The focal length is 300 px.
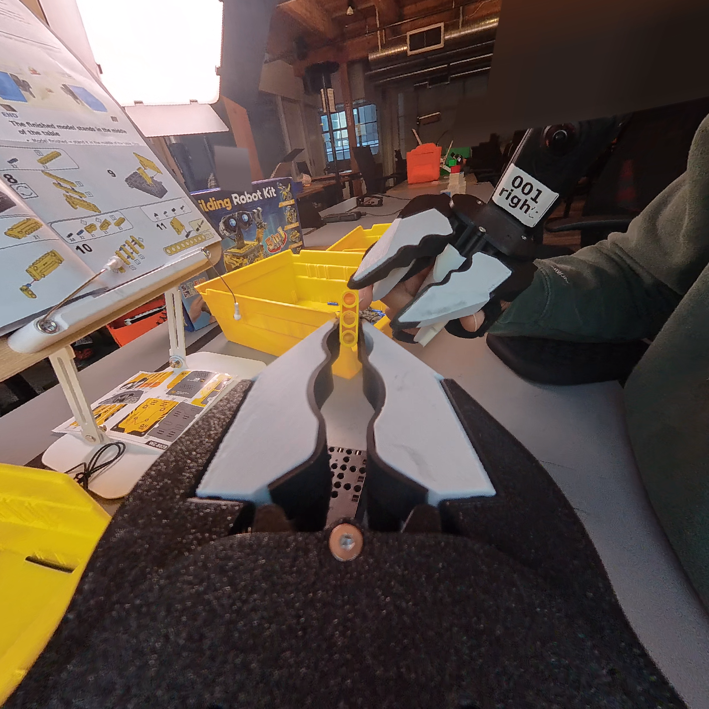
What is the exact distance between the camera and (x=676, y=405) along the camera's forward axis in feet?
0.696

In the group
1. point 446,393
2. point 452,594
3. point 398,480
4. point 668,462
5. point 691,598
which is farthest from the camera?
point 668,462

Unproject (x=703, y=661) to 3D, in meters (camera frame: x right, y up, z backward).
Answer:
(0.174, -0.154, -0.149)

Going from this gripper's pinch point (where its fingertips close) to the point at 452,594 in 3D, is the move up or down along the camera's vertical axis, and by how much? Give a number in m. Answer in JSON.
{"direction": "down", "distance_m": 0.052}

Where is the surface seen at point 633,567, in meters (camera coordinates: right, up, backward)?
(0.172, -0.131, -0.184)

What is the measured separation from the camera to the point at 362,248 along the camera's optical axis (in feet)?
2.329

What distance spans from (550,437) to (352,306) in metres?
0.252

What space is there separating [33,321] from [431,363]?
371 mm

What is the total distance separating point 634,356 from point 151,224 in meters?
0.539

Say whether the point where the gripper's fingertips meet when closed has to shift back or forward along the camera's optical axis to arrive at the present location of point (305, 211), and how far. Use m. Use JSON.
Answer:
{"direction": "forward", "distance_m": 1.008}

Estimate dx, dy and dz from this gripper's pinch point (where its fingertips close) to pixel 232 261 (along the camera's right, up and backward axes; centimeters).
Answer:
(-24.0, 16.9, -43.3)

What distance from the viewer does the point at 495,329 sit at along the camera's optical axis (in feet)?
1.142

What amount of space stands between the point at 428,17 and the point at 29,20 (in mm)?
7159

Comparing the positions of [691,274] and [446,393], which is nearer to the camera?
[446,393]

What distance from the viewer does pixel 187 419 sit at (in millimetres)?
346

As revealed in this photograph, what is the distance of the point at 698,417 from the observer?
194mm

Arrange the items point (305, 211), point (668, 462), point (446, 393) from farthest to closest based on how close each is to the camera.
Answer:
point (305, 211), point (668, 462), point (446, 393)

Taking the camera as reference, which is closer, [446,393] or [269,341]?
[446,393]

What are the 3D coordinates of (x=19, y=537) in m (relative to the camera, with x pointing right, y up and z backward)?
(-0.253, -0.138, -0.225)

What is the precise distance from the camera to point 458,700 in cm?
3.7

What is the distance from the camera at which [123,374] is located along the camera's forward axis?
0.472 metres

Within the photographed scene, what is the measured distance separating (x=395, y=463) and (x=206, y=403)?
1.162 feet

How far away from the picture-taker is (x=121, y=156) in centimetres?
32.4

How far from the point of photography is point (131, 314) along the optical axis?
1952 mm

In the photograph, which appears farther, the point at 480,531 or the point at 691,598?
the point at 691,598

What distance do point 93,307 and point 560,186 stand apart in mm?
348

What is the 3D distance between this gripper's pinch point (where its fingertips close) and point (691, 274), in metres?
0.319
